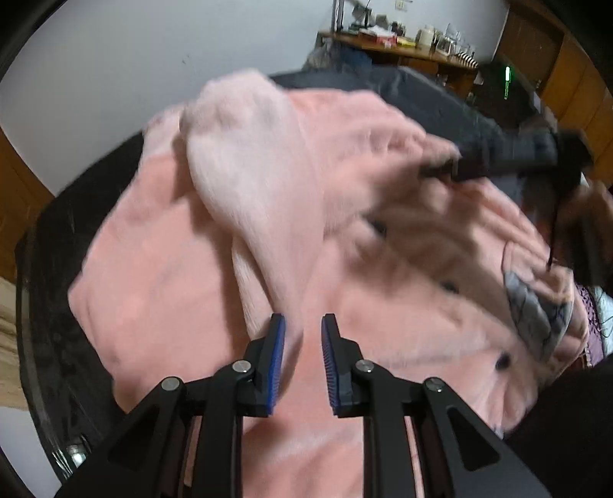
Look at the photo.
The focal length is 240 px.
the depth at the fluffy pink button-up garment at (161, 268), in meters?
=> Looking through the camera, the fluffy pink button-up garment at (161, 268) is about 0.143 meters away.
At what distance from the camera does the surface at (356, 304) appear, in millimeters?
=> From where the picture was taken, the surface at (356, 304) is about 167 millimeters away.
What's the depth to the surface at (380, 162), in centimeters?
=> From the viewpoint of this photo, the surface at (380, 162) is 19.3 centimeters away.
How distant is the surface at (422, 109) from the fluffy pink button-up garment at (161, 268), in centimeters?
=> As the crow flies, the fluffy pink button-up garment at (161, 268) to the surface at (422, 109) is 47.2 centimeters.
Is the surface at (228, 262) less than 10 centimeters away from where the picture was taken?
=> no
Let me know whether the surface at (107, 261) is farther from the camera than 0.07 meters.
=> yes
